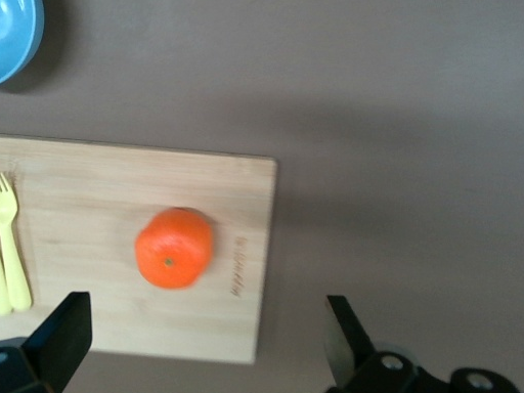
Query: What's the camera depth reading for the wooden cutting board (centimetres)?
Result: Approx. 40.1 cm
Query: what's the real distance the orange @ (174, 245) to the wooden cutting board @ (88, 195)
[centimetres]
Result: Approx. 11.2 cm
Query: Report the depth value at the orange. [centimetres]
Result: Approx. 35.5 cm
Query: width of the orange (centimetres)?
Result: Approx. 7.6 cm
